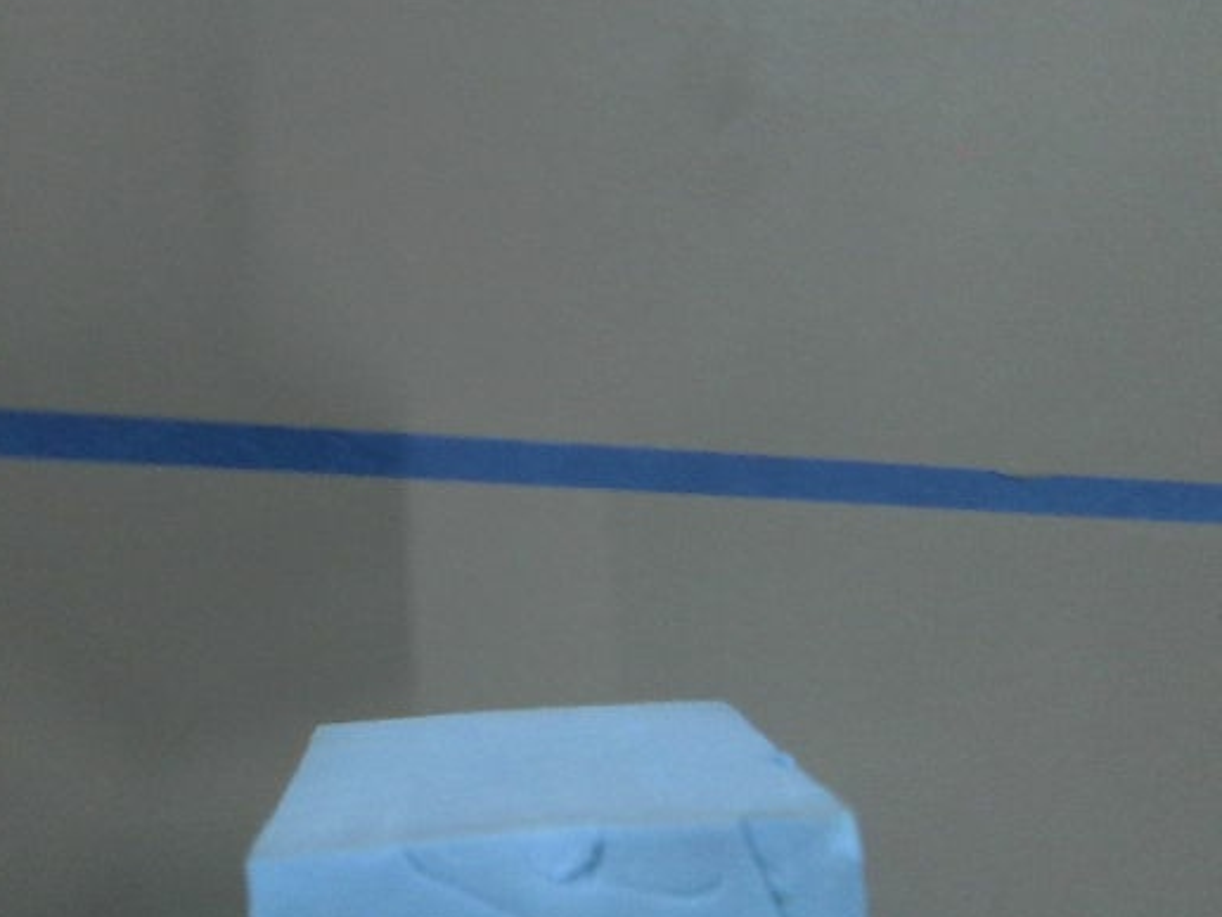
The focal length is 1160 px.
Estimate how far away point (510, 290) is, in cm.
25.4
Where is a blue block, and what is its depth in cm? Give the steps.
Pixel: (562, 868)
Edge pixels: (254, 843), (858, 843)
Size in the image = 858 − 254 = 604 px
Physical size ≈ 7.6 cm
Distance from the camera = focal length × physical size ÷ size in the image = 1160 × 7.6 ÷ 604 = 14.6 cm
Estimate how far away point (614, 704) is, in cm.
25.8
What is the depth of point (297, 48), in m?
0.25
